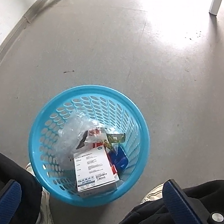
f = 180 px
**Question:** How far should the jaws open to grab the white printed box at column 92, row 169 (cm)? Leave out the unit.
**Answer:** 7.1

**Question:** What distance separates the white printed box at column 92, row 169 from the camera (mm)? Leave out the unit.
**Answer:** 344

